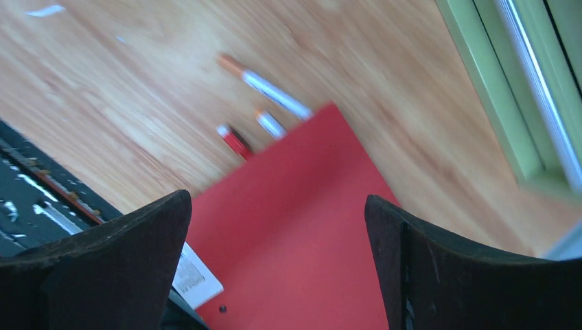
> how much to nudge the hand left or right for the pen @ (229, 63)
Left by 2.0in.
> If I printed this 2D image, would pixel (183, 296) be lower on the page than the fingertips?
Yes.
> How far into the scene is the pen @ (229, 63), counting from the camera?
11.0in.
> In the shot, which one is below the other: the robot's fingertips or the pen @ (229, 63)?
The robot's fingertips.
